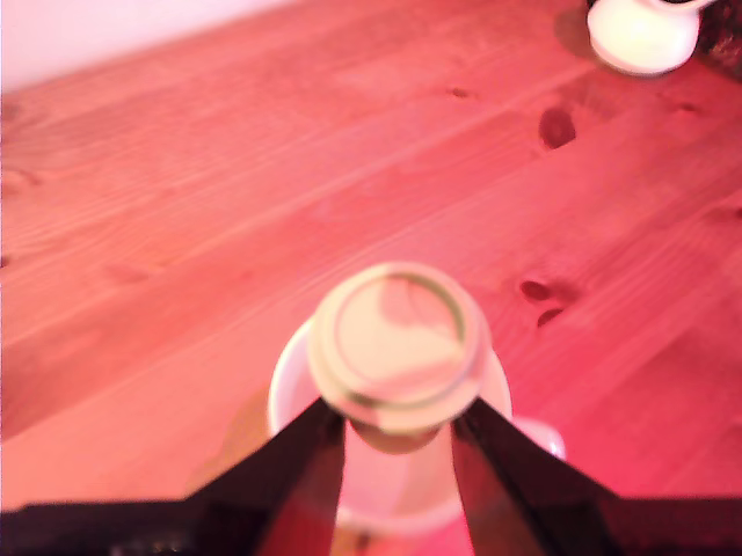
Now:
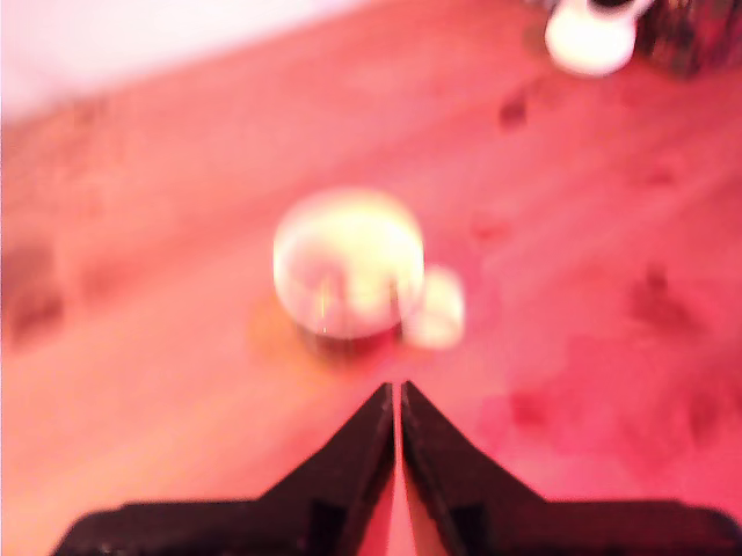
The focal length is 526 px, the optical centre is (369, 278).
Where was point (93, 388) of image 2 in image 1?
out of view
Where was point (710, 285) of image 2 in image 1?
out of view
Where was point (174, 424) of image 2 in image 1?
out of view
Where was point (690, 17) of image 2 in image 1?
out of view
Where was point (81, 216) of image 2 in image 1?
out of view
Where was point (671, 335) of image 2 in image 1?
out of view
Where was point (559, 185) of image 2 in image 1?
[629, 223]
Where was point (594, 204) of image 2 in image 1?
[677, 249]
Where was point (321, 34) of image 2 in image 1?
[301, 13]
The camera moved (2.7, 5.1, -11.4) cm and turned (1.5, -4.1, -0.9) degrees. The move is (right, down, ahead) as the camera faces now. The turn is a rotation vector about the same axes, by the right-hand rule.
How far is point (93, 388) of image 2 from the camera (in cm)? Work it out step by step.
Match in image 1: out of view, so can't triangulate
Depth: about 31.9 cm
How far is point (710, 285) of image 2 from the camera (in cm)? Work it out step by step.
Match in image 1: out of view, so can't triangulate
Depth: about 36.9 cm
